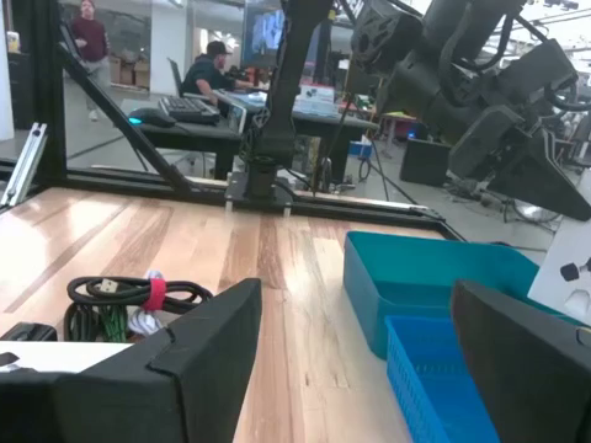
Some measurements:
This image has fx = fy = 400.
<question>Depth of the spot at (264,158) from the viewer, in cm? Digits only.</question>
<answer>72.6</answer>
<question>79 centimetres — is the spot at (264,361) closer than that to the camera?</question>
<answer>Yep</answer>
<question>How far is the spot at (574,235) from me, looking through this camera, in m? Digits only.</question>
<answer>0.315</answer>
